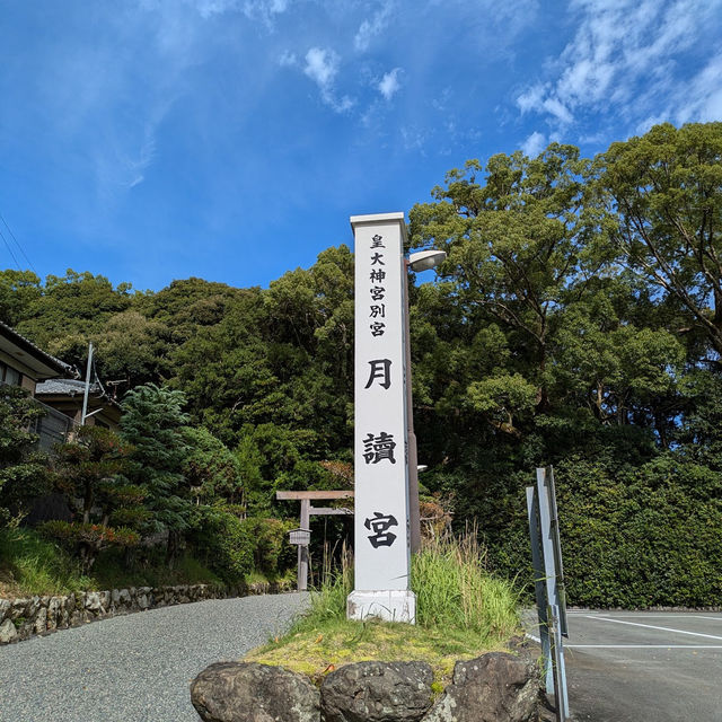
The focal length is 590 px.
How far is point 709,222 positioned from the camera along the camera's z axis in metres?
12.1

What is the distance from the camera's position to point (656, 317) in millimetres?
13805

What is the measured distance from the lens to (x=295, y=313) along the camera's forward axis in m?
18.4

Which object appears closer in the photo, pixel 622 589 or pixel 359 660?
pixel 359 660

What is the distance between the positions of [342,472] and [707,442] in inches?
310

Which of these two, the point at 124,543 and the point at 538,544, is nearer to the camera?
the point at 538,544

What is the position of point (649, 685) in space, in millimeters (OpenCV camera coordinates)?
(1945, 2189, 3965)

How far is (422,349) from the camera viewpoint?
1595 centimetres

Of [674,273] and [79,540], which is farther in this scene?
[674,273]

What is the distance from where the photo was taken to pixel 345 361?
17.7 m

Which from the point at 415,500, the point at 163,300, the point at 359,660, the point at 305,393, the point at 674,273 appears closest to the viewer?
the point at 359,660

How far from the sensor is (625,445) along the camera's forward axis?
12758 mm

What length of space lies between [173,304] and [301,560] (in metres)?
16.0

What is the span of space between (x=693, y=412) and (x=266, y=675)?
12.6 metres

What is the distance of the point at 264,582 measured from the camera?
14156 mm

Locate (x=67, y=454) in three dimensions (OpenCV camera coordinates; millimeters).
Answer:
(-3820, 1210, 7637)

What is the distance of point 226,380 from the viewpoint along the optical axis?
17.5 metres

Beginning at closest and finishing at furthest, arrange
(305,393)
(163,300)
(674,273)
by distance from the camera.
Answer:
(674,273)
(305,393)
(163,300)

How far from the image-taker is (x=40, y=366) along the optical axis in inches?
486

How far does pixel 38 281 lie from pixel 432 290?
22.5m

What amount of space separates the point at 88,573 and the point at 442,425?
10.9 m

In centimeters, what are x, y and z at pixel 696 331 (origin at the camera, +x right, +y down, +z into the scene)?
(793, -71, 1388)

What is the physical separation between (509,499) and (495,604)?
10258mm
